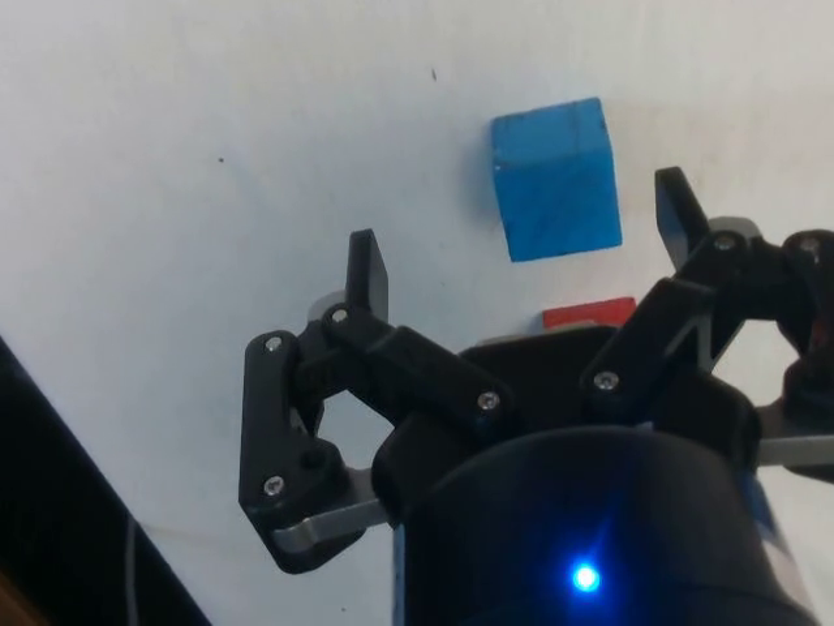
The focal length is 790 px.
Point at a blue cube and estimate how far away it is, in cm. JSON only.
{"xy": [551, 153], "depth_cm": 32.5}
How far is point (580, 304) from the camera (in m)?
0.430
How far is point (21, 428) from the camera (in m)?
0.603
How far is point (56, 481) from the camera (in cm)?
64.1
